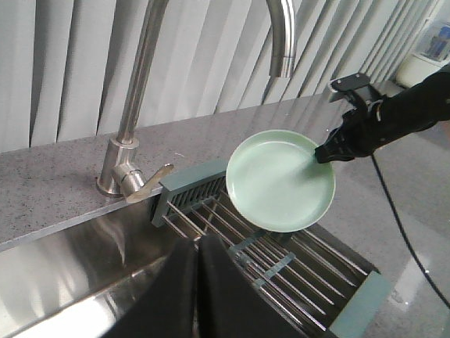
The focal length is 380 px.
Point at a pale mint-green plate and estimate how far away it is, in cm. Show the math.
Location: (282, 191)
Edges: (248, 137), (310, 225)
Size in pixels = √((310 - 248)² + (225 - 137)²) = 108 px
Real size ≈ 16.5 cm
Distance from the camera = focal length × real size / size in pixels = 380 × 16.5 / 108 = 58.1 cm
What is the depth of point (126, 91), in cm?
71.6
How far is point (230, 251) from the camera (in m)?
0.64
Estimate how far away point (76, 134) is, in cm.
69.2
